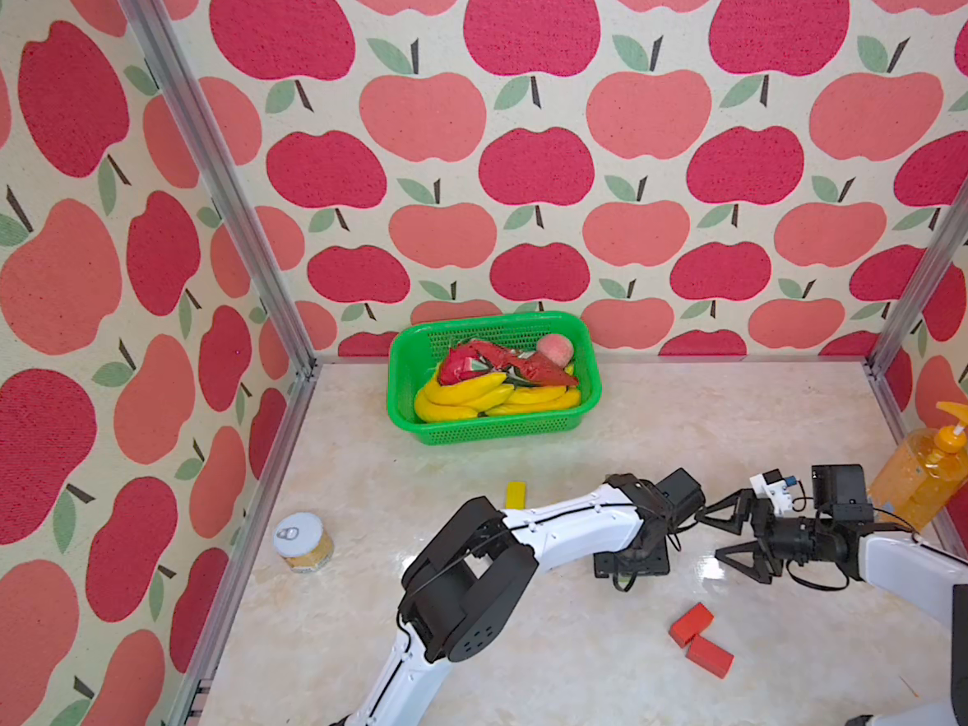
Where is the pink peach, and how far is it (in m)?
(558, 346), 1.156 m
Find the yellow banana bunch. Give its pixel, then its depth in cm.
(475, 397), 106.4 cm
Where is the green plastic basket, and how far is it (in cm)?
(419, 345), 115.3 cm
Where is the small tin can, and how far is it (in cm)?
(301, 538), 91.8 cm
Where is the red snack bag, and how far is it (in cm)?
(479, 359), 110.1 cm
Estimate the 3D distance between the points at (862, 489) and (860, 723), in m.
0.27
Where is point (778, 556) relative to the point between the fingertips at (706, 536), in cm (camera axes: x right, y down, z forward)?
7.9, 1.2, -7.5
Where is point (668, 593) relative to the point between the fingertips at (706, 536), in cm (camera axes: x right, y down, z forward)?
-4.9, 9.4, 3.7
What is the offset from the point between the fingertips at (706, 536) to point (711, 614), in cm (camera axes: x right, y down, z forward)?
0.9, 11.5, 0.2
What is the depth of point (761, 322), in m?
1.21
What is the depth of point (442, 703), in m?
0.82
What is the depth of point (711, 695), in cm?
83.1
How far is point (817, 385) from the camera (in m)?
1.20
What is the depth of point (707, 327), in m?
1.23
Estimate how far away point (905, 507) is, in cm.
90.5
